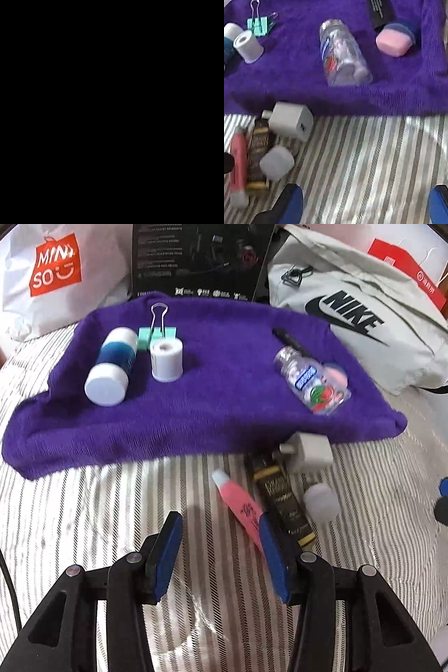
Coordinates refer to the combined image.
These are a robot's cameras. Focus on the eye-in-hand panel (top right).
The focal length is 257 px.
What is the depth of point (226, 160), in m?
0.201
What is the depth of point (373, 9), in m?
0.278
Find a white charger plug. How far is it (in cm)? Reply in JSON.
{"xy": [289, 120], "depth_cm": 20.8}
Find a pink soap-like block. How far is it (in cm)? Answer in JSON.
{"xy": [394, 43], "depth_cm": 23.3}
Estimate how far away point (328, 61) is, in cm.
22.3
